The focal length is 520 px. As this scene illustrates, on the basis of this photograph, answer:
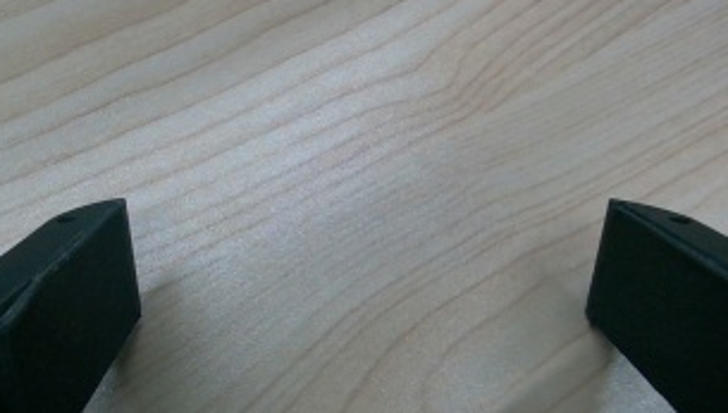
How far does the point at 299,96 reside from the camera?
0.432 ft

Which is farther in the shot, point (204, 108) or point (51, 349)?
point (204, 108)

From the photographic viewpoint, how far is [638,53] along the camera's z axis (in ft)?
0.488

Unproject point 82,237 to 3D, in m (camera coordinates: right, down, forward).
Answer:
(-0.042, 0.005, 0.073)

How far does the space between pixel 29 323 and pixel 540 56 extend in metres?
0.135

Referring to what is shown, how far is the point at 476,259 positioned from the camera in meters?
0.116

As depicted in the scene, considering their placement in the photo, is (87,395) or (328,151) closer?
(87,395)

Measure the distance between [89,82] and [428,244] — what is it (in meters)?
0.094

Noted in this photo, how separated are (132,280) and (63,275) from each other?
0.021 metres

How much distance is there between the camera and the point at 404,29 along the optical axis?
0.476ft

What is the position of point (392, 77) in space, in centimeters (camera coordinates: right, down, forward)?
(0.7, -3.3, 13.7)

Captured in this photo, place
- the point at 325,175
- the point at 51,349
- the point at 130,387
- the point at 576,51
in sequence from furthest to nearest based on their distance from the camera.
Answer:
the point at 576,51 > the point at 325,175 > the point at 130,387 > the point at 51,349

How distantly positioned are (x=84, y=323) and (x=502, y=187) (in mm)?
93

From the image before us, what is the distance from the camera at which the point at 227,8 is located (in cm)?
14.3

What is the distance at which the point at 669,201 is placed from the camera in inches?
5.03

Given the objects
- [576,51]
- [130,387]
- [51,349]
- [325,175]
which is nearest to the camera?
[51,349]

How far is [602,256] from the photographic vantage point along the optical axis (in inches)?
3.75

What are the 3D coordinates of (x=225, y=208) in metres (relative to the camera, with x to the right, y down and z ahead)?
(-0.032, 0.001, 0.116)

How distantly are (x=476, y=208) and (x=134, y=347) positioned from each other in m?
0.080

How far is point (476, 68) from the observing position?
0.141 meters

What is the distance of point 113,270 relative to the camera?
81 millimetres

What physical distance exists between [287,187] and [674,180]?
0.305 feet

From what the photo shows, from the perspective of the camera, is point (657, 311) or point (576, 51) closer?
point (657, 311)
